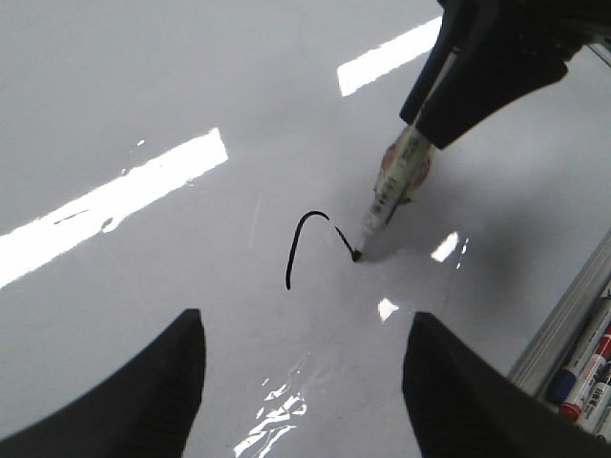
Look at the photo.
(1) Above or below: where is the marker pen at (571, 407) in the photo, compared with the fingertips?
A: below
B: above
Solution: A
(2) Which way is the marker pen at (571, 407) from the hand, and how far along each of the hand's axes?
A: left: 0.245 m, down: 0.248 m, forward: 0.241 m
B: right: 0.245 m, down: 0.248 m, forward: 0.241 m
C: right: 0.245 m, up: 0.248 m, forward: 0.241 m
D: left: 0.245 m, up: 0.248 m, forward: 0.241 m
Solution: B
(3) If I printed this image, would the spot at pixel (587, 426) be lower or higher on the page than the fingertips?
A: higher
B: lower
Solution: B
